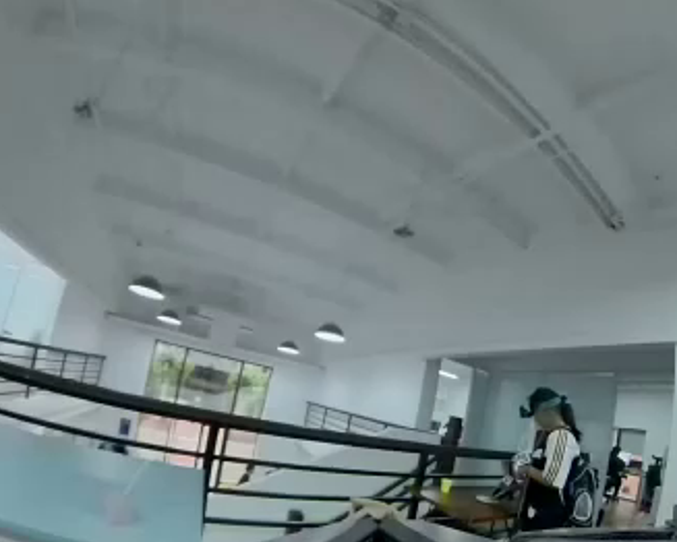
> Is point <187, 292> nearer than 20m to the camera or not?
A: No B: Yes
B: Yes
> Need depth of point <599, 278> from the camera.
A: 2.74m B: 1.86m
A: 2.74m
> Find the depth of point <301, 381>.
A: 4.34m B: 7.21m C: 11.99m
B: 7.21m
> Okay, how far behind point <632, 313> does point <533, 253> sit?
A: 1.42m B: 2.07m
A: 1.42m
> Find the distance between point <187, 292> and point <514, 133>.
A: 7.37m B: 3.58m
A: 7.37m
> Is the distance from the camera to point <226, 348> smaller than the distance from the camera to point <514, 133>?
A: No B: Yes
A: No
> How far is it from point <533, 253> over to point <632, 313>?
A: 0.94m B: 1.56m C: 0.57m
B: 1.56m
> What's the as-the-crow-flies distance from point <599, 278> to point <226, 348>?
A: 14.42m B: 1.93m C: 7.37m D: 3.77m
C: 7.37m
